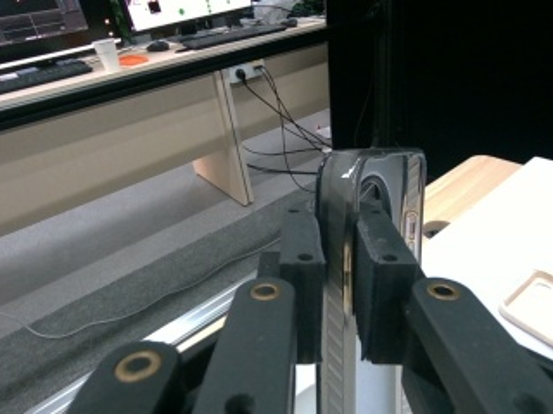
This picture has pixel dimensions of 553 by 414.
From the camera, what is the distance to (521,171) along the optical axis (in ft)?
1.836

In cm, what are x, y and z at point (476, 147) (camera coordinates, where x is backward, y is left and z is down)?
(-123.8, -68.4, -20.4)

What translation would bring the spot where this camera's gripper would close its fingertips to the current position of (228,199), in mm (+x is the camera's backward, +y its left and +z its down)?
(-1854, 259, -48)

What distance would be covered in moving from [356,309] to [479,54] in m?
1.270

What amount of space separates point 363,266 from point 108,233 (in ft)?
6.458

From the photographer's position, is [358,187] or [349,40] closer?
[358,187]

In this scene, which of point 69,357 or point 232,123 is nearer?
point 69,357

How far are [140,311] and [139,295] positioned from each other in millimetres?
88

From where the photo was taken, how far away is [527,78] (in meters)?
1.010

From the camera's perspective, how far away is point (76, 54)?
1585 millimetres

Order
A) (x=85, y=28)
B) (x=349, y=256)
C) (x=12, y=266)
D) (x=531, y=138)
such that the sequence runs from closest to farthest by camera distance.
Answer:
1. (x=349, y=256)
2. (x=531, y=138)
3. (x=85, y=28)
4. (x=12, y=266)

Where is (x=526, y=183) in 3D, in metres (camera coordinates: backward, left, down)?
(-0.532, -0.372, -0.035)

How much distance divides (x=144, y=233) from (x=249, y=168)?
0.703 metres

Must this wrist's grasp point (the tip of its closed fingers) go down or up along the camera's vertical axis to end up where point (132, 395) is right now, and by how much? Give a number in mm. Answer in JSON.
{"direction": "down", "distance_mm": 18}

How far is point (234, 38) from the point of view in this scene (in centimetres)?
152.0

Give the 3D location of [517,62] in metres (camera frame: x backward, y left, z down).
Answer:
(-1.017, -0.686, -0.411)

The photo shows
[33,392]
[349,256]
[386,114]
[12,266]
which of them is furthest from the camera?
[12,266]

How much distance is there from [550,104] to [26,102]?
1.300 m

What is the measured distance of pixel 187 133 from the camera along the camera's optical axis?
1.569 meters

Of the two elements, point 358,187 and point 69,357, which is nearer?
point 358,187

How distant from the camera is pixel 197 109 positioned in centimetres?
155.0

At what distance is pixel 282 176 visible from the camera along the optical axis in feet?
6.805

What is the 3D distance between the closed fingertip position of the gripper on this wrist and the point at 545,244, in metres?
0.438

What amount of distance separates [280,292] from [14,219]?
1.574 meters

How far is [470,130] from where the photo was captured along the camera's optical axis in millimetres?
1226

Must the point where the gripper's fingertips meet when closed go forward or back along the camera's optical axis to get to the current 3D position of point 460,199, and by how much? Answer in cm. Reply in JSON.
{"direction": "forward", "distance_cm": 45.0}

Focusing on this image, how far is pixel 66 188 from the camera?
1406 millimetres
